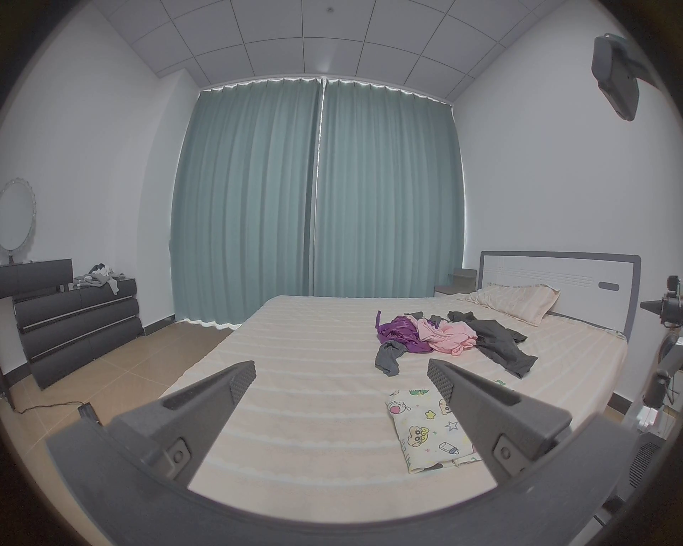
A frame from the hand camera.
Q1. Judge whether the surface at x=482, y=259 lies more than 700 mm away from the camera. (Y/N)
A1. Y

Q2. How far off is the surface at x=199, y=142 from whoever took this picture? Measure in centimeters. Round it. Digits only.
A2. 148

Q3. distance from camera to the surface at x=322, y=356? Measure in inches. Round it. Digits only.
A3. 24

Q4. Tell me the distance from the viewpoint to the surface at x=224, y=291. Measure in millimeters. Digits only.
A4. 1725

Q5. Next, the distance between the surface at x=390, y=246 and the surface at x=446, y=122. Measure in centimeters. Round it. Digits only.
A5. 187

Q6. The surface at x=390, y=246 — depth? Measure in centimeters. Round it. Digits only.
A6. 183

